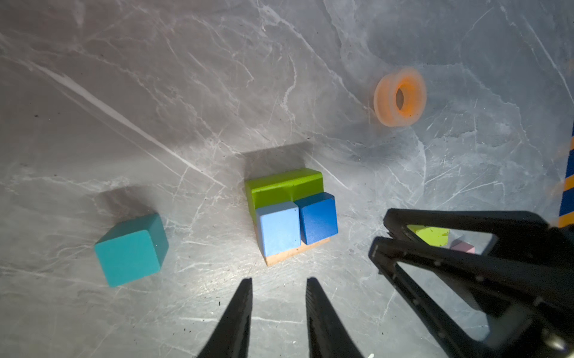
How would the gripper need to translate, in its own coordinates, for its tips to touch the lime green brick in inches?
0.2 to the right; 0.4 up; 2.9 forward

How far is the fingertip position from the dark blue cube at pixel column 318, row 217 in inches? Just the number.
2.7

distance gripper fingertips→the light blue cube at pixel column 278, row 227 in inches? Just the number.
2.0

